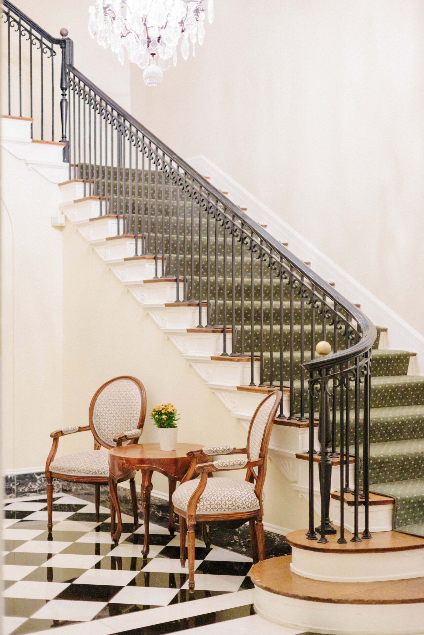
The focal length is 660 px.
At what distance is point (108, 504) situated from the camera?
17.9ft

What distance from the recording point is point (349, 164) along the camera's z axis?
552cm

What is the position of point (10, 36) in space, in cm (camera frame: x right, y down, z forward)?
(-212, -296, 699)

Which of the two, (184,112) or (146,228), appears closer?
(146,228)

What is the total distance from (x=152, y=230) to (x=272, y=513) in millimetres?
2749

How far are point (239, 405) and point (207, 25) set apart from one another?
4.88 meters

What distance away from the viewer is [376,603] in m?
2.97

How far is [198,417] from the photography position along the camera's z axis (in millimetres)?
4656

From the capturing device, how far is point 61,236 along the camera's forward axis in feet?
20.3

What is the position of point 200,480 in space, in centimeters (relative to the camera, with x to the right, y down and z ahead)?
(-6, 89, 362)

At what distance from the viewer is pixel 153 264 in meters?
5.12

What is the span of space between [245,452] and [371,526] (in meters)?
0.89

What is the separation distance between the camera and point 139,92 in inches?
336

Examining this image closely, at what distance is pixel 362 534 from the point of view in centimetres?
339

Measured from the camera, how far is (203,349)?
4.56m

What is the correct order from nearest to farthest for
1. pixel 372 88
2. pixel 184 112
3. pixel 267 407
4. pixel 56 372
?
pixel 267 407 < pixel 372 88 < pixel 56 372 < pixel 184 112

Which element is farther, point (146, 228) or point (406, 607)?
point (146, 228)

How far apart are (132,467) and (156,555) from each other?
2.05 ft

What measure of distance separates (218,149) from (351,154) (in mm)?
2103

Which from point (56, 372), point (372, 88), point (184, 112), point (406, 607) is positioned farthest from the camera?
point (184, 112)

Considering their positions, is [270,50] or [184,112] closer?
[270,50]

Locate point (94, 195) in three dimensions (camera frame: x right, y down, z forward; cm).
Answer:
(-103, -107, 584)

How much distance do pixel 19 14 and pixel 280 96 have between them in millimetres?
2472
